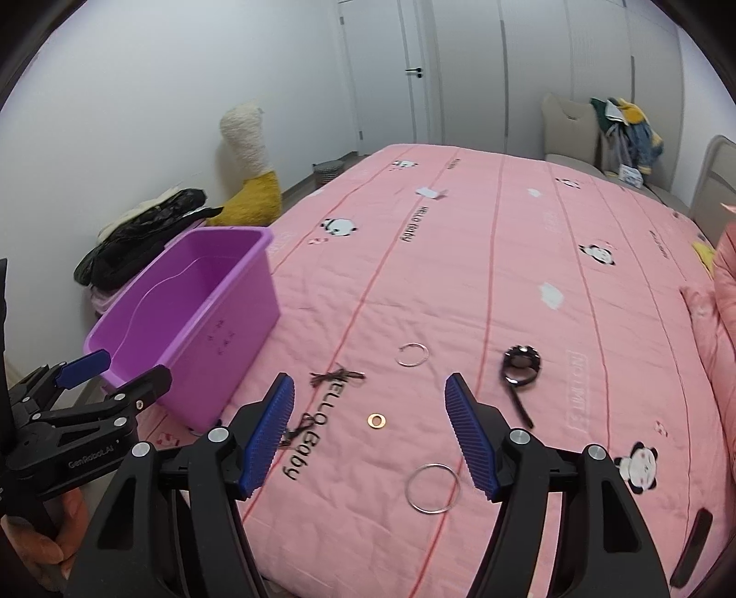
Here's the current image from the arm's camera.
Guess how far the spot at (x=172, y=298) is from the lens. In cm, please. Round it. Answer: ~49cm
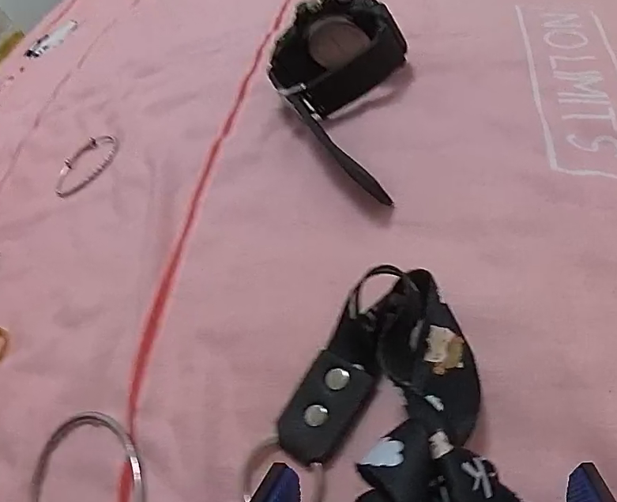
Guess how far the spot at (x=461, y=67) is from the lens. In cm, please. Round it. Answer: ~23cm
